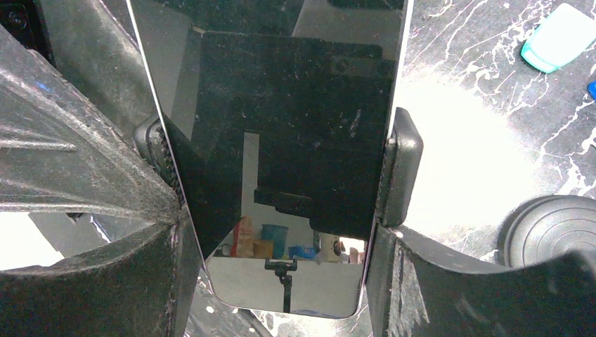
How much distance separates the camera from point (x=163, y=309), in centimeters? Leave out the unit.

9.7

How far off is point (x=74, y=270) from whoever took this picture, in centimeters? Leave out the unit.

6.3

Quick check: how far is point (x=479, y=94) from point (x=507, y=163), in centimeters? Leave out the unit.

7.4

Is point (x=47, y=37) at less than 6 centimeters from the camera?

no

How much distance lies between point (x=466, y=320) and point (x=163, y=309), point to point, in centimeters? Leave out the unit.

8.7

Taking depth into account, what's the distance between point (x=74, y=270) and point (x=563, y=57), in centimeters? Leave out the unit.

38.2

